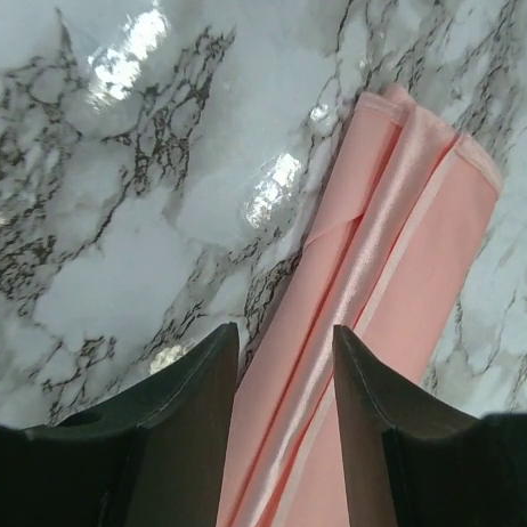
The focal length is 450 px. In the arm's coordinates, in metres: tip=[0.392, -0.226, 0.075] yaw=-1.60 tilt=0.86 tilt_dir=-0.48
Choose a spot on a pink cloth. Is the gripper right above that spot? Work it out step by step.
Pink cloth: pixel (411, 194)
Going straight down, the gripper lands at: (238, 312)
Error right in the image ≈ 0.071 m
Error up in the image ≈ 0.049 m
Image right, in the arm's axes = (cos(yaw), sin(yaw)) = (cos(-1.60), sin(-1.60)) = (-0.029, -1.000)
Image up, in the arm's axes = (-sin(yaw), cos(yaw)) = (1.000, -0.029)
Move = error right × image right + error up × image up = 0.071 × (-0.029, -1.000) + 0.049 × (1.000, -0.029) = (0.047, -0.072) m
New position = tip + move = (0.392, -0.226) + (0.047, -0.072) = (0.439, -0.298) m
Length of the move = √(0.047² + (-0.072)²) = 0.086 m
Lined up (within 0.02 m)? 0.086 ≥ 0.02, so no
